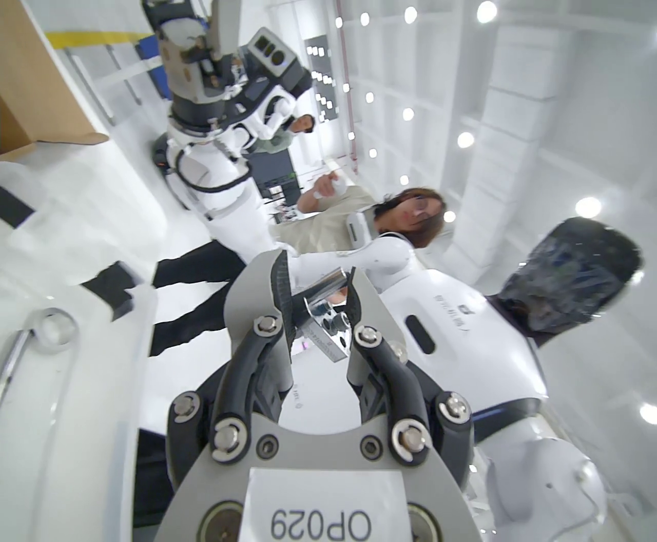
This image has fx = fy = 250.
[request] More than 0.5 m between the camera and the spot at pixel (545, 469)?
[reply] Nope
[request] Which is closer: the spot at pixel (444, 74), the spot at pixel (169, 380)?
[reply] spot at pixel (169, 380)
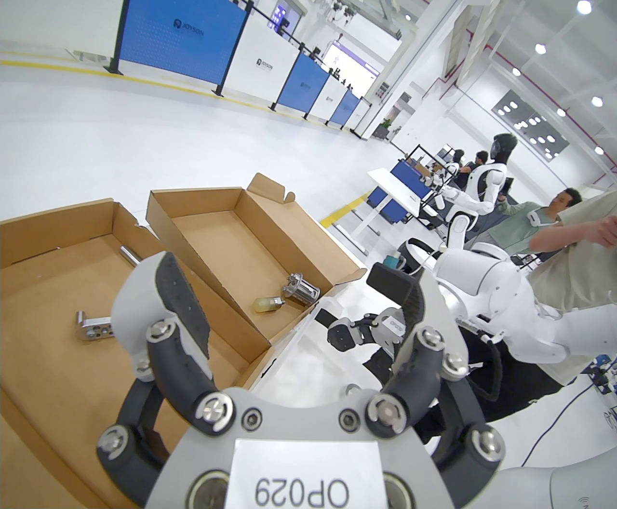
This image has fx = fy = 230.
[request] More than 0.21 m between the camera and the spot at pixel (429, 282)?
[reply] Nope
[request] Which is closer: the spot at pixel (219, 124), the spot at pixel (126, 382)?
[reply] spot at pixel (126, 382)
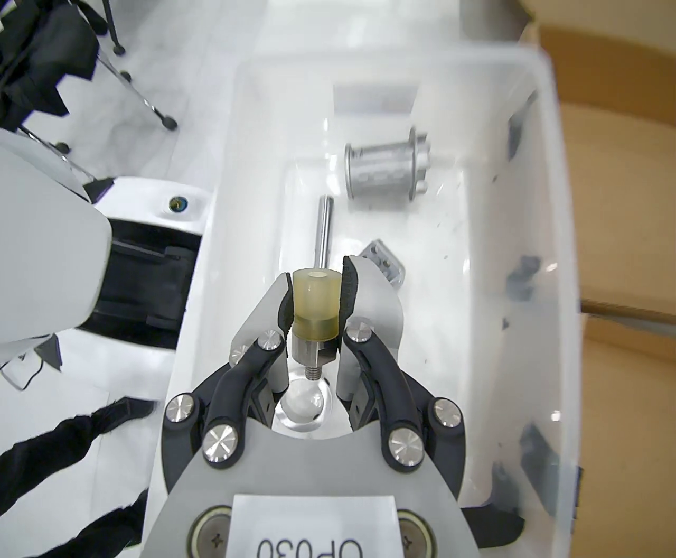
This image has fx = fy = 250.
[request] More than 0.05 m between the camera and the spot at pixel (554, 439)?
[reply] Yep
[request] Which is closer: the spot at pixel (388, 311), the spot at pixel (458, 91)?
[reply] spot at pixel (388, 311)
